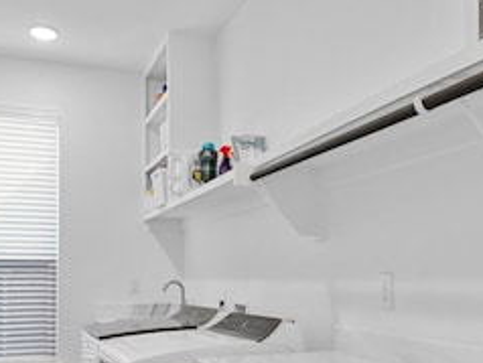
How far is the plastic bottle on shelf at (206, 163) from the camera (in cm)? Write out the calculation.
Edges: (207, 142), (203, 183)
Physical size ~ 20.8 cm
Size in the image = sqrt((207 - 203)**2 + (183 - 142)**2) = 41 px
Focal length ~ 600 px
Depth = focal length * physical size / size in the image = 600 * 20.8 / 41 = 304.4 cm
